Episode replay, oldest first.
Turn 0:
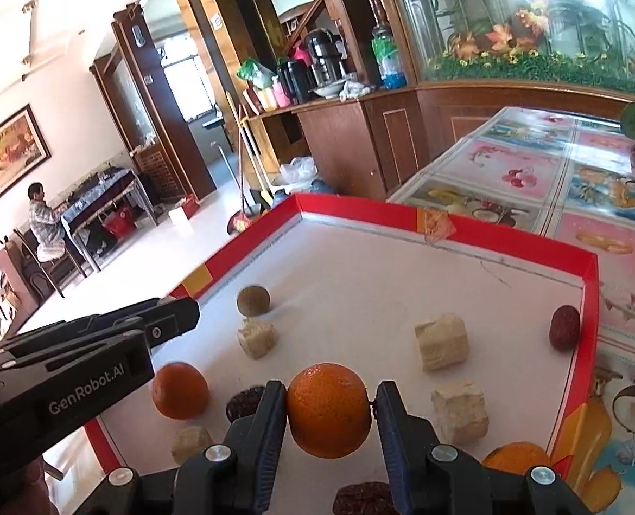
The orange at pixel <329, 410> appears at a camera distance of 3.9 inches.
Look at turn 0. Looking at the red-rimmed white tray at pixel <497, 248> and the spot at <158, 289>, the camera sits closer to the red-rimmed white tray at pixel <497, 248>.
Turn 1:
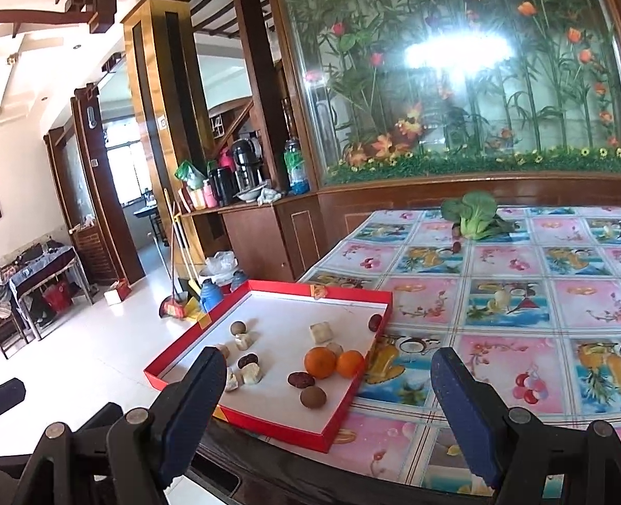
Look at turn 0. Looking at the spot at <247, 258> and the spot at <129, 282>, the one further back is the spot at <129, 282>.
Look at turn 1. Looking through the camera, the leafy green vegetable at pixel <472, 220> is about 23.6 inches away.
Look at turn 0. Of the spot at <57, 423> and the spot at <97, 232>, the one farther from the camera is the spot at <97, 232>.
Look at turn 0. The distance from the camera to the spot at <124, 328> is 4.7 inches.
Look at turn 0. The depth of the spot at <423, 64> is 48.4 inches.
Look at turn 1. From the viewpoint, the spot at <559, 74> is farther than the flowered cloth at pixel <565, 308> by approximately 25.7 inches.
